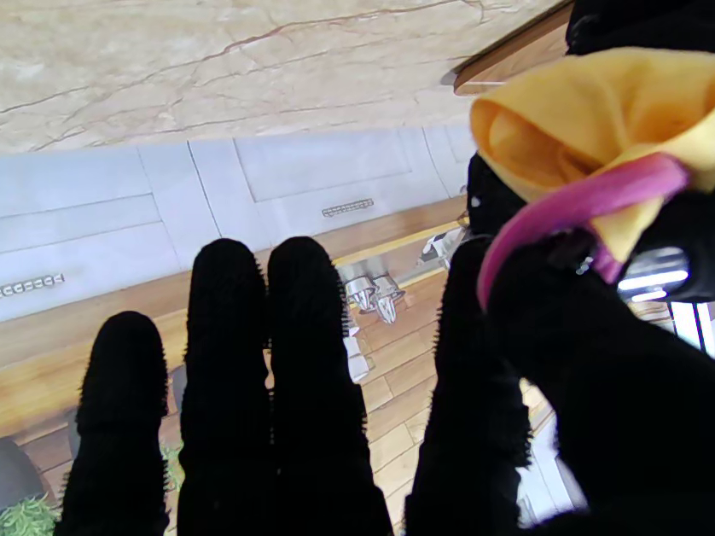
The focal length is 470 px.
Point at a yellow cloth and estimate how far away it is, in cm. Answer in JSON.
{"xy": [613, 105], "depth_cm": 8.8}
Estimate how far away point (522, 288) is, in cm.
7.8
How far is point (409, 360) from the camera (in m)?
0.541
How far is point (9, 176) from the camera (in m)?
0.354
